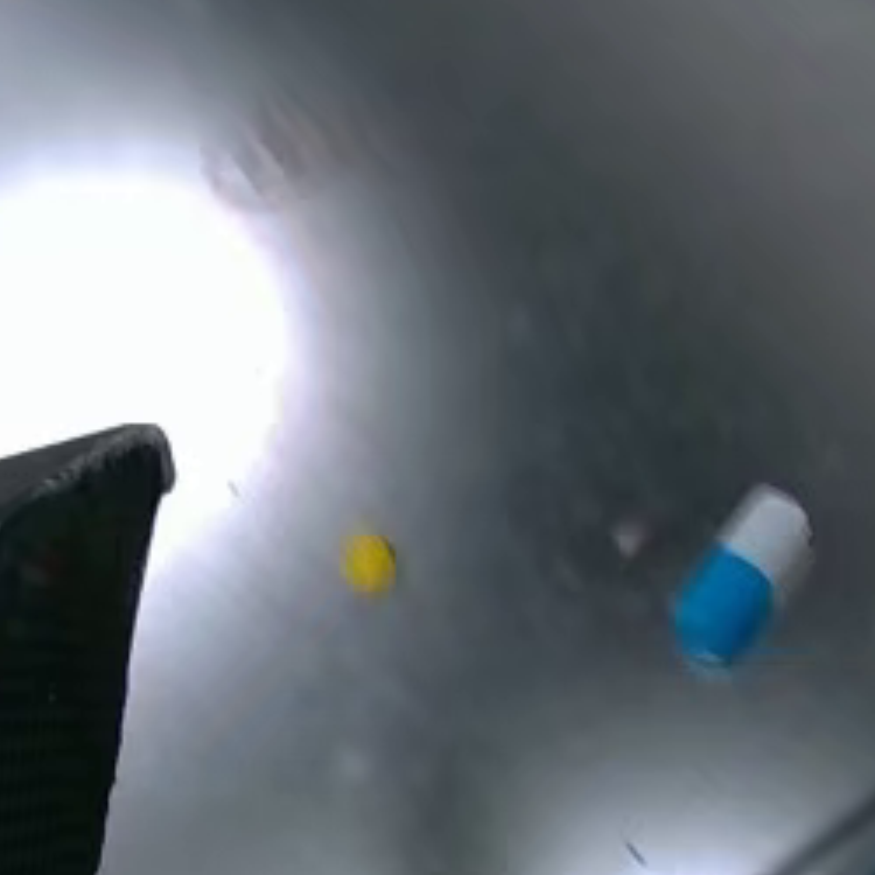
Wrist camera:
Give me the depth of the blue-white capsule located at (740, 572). 5.9 in
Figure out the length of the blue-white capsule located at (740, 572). 0.9 in
